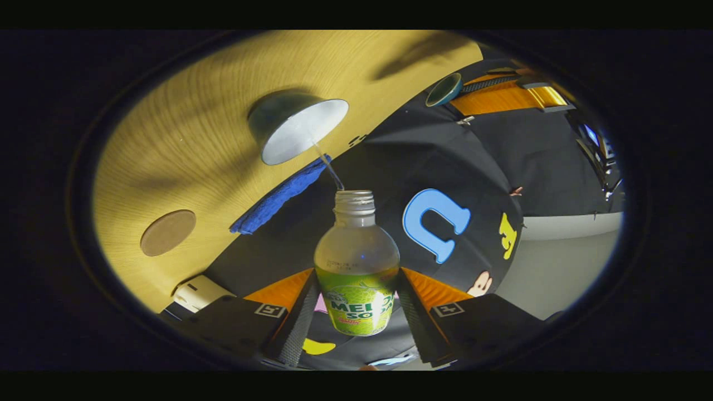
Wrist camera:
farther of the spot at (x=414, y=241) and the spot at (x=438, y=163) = The spot at (x=438, y=163).
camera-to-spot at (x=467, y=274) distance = 60.3 cm.
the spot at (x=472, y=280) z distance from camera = 59.8 cm.
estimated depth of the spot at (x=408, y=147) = 68.7 cm.
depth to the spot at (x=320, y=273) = 11.5 cm.
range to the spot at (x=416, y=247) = 56.3 cm.
